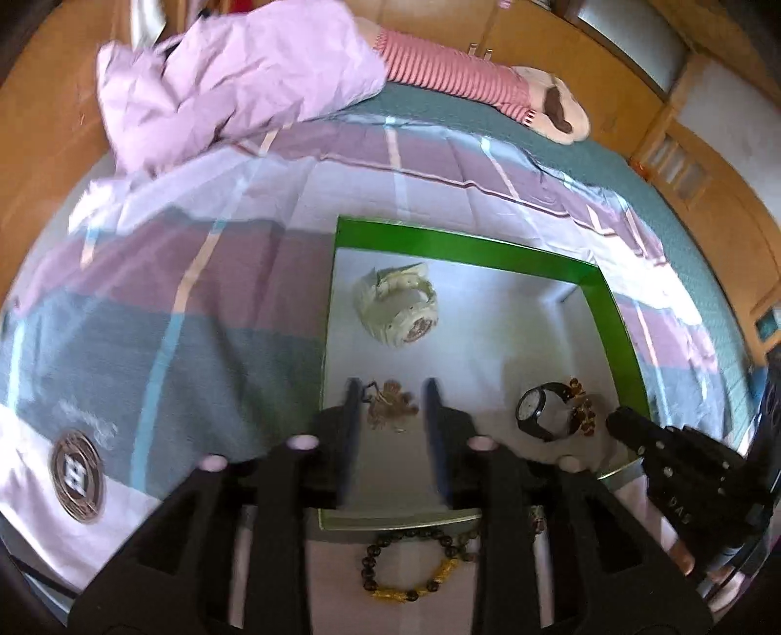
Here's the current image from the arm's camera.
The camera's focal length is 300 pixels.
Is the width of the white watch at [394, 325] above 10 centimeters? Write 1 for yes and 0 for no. 0
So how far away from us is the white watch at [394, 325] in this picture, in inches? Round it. I'd say 9 inches.
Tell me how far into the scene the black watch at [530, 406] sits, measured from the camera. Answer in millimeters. 219 millimeters or so.
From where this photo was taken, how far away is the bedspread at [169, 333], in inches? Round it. It's about 8 inches away.
